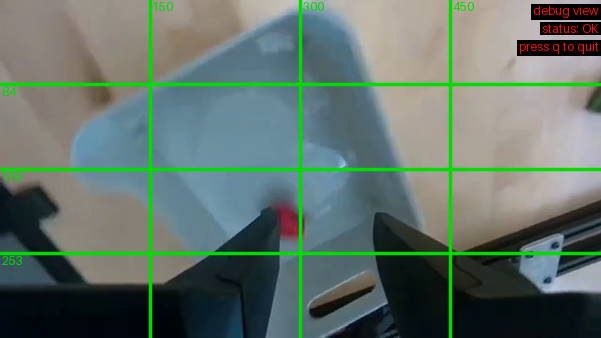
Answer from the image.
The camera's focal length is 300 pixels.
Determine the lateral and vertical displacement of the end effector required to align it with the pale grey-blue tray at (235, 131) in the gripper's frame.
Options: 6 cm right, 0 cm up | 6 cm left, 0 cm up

6 cm left, 0 cm up

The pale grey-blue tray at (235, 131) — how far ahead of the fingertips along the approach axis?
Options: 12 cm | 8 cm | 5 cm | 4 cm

12 cm

